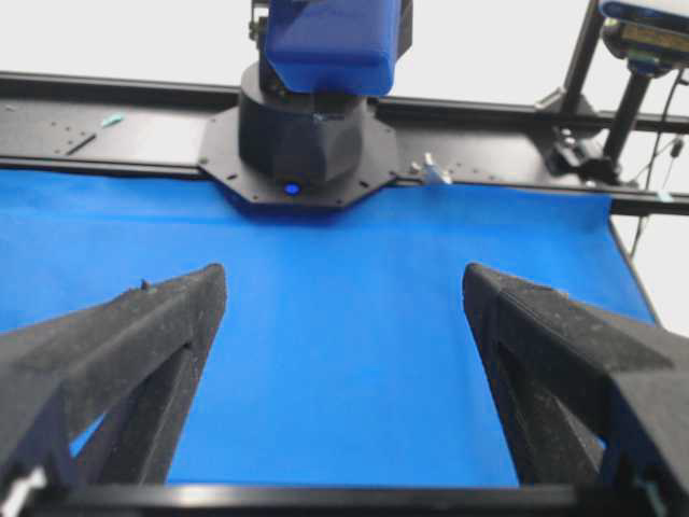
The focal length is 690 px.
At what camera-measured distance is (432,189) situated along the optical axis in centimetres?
65.2

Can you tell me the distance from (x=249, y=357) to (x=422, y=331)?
0.138 meters

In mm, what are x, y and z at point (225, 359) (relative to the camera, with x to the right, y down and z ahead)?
(-79, 77, 505)

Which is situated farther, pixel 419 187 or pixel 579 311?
pixel 419 187

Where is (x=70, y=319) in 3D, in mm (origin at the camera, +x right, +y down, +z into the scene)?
(-46, 11, 120)

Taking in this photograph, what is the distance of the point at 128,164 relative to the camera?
2.138 ft

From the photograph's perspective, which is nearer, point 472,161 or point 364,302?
point 364,302

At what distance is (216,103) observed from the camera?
764mm

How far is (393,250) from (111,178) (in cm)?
27.3

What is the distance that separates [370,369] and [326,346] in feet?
0.128

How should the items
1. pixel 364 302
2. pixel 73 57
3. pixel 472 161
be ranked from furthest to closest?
pixel 73 57, pixel 472 161, pixel 364 302

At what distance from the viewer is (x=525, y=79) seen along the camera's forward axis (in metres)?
0.880

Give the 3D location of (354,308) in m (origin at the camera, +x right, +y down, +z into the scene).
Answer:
(0.018, 0.044, 0.553)

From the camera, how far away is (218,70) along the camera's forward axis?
0.844m

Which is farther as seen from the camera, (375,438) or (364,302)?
(364,302)

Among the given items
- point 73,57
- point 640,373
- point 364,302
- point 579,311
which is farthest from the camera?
point 73,57

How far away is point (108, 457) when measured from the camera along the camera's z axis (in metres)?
0.128

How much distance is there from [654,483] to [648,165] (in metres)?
0.704

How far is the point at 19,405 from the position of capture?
9.3 centimetres

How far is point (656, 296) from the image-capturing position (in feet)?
1.942

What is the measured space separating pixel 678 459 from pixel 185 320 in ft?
0.306

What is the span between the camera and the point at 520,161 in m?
0.728

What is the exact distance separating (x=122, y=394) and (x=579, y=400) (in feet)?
0.235
